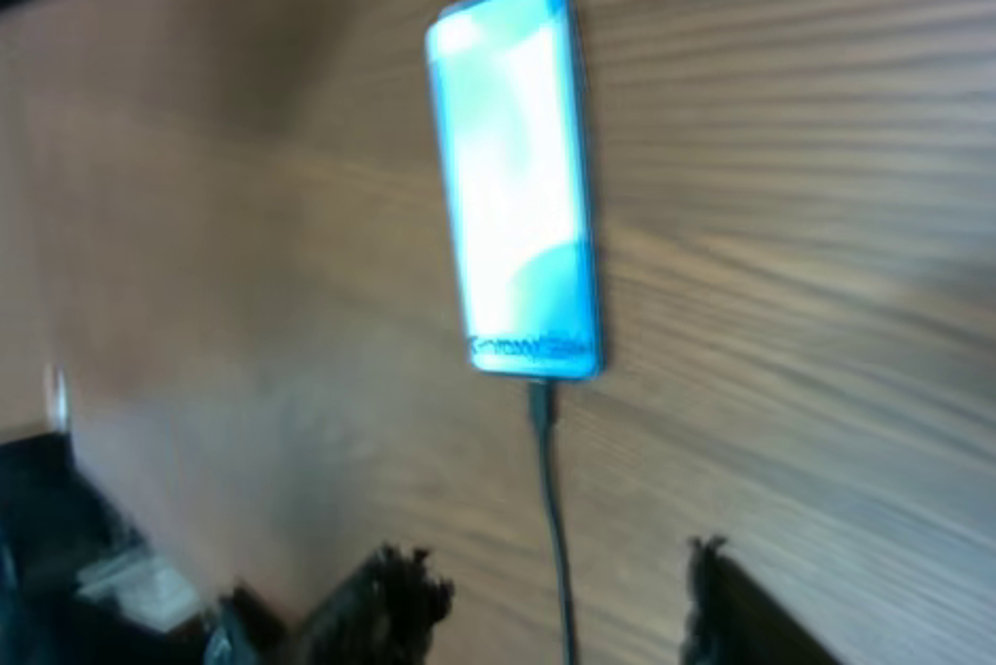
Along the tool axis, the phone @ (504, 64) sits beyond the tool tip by 0.222 m.
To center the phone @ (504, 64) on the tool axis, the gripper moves 0.027 m to the left and 0.055 m up.
